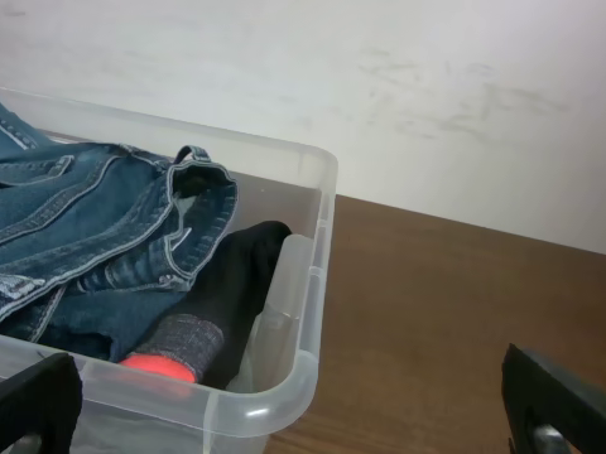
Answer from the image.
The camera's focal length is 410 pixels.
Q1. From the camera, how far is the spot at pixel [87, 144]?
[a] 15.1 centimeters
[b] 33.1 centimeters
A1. b

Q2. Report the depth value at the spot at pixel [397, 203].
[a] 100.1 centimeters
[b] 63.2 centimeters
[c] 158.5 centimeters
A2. b

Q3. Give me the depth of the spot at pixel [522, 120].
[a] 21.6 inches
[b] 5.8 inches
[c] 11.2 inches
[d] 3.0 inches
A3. a

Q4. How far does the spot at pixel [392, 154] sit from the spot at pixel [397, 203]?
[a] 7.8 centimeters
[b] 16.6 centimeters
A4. a

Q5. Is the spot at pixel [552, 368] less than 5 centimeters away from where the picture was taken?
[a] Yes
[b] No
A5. b

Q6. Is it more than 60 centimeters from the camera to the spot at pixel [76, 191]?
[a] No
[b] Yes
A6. a

